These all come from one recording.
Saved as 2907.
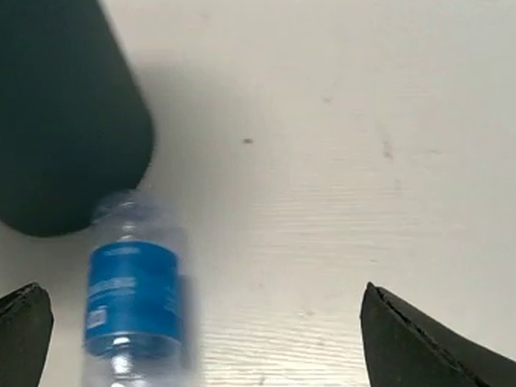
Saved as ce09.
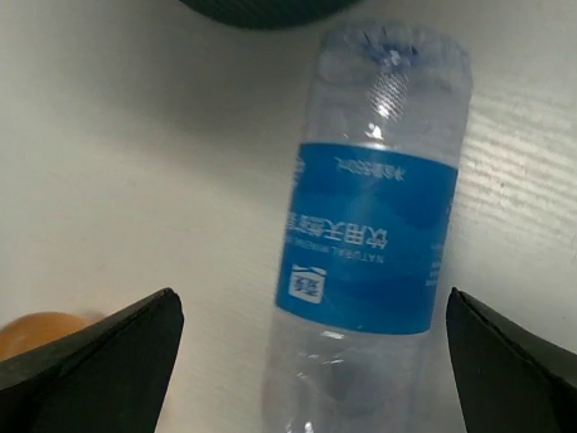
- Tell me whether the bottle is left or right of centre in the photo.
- Right.
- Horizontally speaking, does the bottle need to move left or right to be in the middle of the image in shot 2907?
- Right.
